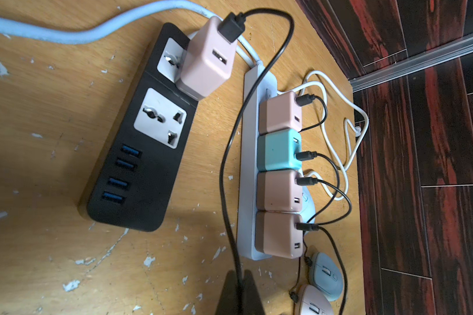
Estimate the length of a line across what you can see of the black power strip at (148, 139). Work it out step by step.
Actual span ~ 15.2 cm
Endpoints: (116, 225), (187, 37)
Span in the image = sqrt((187 - 116)**2 + (225 - 37)**2) = 201 px
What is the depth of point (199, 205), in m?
0.20
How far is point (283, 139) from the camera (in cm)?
21.2
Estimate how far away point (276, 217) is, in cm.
20.5
